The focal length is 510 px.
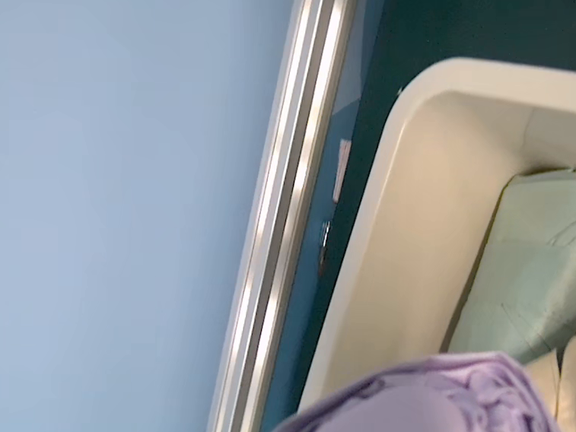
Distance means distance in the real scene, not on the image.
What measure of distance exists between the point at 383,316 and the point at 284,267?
14.7 cm

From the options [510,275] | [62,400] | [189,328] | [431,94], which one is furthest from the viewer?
[189,328]

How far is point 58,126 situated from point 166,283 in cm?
10.5

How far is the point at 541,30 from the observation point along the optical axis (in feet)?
1.06

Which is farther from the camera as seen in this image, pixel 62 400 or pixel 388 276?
pixel 62 400

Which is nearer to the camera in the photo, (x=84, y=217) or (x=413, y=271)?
(x=413, y=271)

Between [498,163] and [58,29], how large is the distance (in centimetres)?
22.7

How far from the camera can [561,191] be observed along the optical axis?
0.731 ft

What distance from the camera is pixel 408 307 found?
0.25m

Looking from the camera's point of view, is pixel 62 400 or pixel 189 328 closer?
pixel 62 400

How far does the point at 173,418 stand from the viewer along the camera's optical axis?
1.244 feet

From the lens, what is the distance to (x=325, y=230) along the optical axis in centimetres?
42.7

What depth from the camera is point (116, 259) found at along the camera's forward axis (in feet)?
1.11

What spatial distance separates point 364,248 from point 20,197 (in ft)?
0.61

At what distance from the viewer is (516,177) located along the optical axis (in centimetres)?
25.1

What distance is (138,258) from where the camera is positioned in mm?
347

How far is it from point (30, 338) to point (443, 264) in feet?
0.77

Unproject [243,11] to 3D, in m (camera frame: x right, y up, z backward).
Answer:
(-0.022, 0.115, -0.359)

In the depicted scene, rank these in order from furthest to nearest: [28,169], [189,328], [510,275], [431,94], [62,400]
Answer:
1. [189,328]
2. [62,400]
3. [28,169]
4. [510,275]
5. [431,94]

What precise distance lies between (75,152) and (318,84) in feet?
0.52

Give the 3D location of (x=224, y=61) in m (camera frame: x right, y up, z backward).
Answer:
(-0.035, 0.086, -0.358)

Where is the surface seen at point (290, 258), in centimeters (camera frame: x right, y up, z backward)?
(0.4, -3.2, -38.3)

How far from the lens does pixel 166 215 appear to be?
353 millimetres
